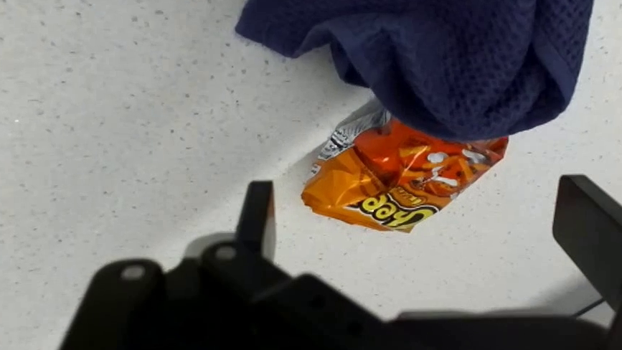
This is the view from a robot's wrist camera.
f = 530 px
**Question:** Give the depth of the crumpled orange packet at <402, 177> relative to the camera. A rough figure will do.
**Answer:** 0.30 m

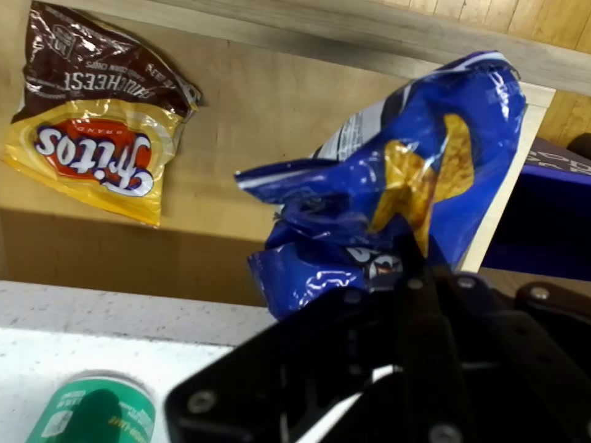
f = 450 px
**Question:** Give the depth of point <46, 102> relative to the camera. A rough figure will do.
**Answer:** 0.31 m

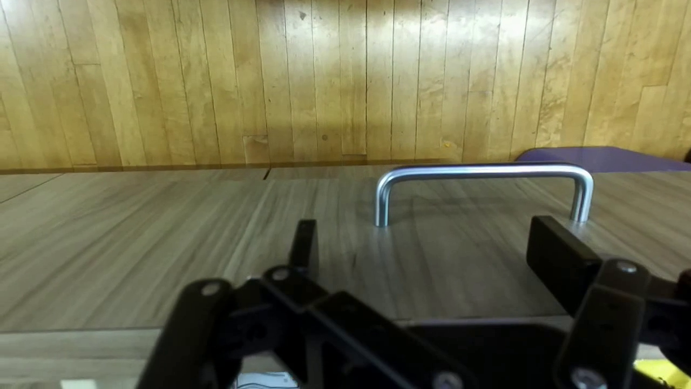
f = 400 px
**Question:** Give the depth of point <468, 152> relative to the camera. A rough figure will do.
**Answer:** 0.92 m

